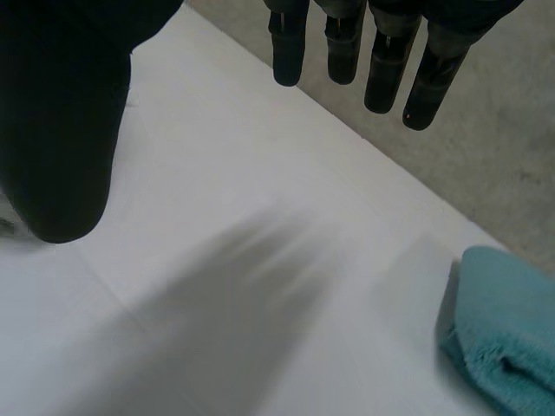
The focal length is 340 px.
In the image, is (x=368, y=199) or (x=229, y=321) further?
(x=368, y=199)

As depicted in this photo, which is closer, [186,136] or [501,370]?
[501,370]

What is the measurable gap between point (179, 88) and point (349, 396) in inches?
14.96

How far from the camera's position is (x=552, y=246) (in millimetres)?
536

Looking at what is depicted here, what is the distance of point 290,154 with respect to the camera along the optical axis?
17.09 inches

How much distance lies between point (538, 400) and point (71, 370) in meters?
0.278

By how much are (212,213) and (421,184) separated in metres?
0.449

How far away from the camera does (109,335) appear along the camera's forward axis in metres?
0.184

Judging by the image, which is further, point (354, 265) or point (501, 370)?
point (354, 265)

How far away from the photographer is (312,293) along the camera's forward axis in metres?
0.272

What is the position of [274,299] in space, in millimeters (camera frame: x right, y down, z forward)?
(0, 69, 251)

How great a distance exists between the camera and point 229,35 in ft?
2.398

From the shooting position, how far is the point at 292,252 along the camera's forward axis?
0.974ft

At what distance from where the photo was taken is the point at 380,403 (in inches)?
8.93

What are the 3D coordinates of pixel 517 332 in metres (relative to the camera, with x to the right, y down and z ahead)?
(0.164, 0.086, 0.229)

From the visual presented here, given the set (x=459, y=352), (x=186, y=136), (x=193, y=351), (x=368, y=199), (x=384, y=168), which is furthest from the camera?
(x=384, y=168)

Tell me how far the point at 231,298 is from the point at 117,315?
7.3 centimetres

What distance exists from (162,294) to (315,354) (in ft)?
0.362

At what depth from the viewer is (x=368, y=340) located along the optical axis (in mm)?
263

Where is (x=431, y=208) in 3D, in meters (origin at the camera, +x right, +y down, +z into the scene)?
(0.246, 0.005, 0.535)

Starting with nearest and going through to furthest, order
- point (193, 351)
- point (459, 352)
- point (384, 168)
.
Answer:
1. point (193, 351)
2. point (459, 352)
3. point (384, 168)

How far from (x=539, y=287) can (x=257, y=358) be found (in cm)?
28.6

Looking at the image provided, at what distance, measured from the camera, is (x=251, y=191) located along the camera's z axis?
334 millimetres
